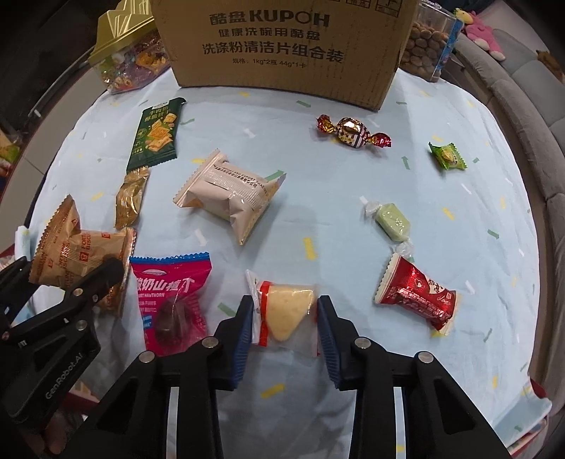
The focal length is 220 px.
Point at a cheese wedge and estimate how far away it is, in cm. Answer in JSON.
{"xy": [289, 303], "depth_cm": 11.5}
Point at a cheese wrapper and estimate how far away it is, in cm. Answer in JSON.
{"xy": [232, 193], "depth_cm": 11.9}
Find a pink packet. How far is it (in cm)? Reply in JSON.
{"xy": [169, 282], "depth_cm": 10.5}
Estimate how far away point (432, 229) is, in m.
0.14
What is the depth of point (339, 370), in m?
0.07
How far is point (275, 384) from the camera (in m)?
0.11
